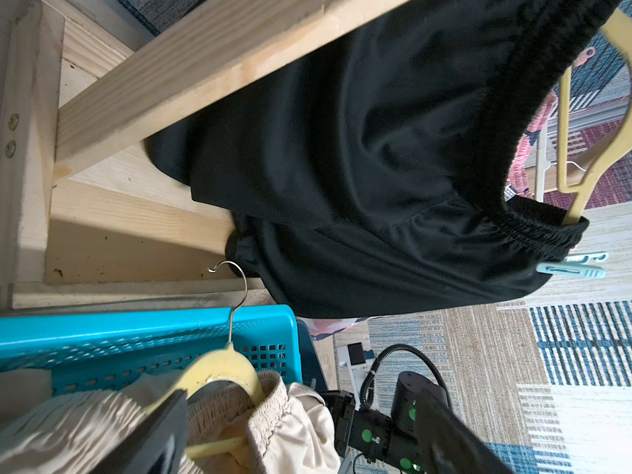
Okay, the point at [506, 331] versus the point at [86, 420]: which one's closer to the camera? Answer in a sentence.
Answer: The point at [86, 420] is the nearer one.
Okay, the point at [614, 307] versus the point at [263, 455]: which one's closer to the camera? Answer in a sentence.
Answer: The point at [263, 455] is the nearer one.
Okay, the point at [497, 140] versus the point at [142, 243]: which one's closer to the camera? Answer in a sentence.
Answer: The point at [497, 140] is the nearer one.
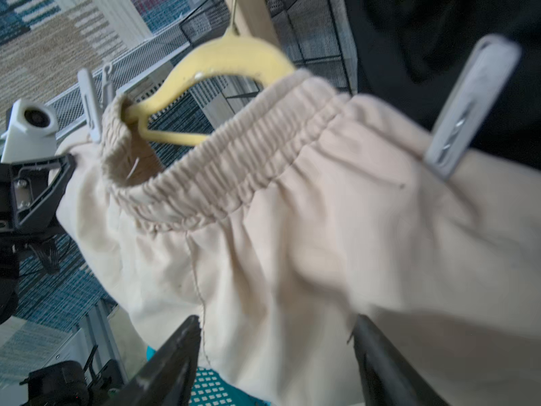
Okay, the point at [300, 75] versus the point at [144, 110]: which one's closer to the camera? Answer in a sentence.
Answer: The point at [300, 75] is the nearer one.
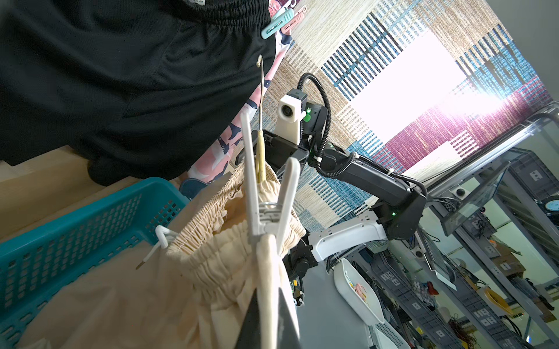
Okay, the point at [40, 275] versus the point at [195, 124]: which one's closer to the camera? Answer in a sentence.
Answer: The point at [40, 275] is the nearer one.
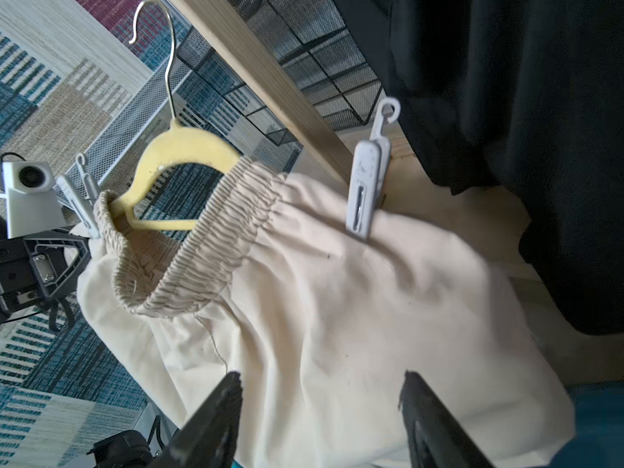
Okay, the point at [438, 389] versus the point at [17, 134]: which one's closer to the camera? Answer in a sentence.
Answer: The point at [438, 389] is the nearer one.
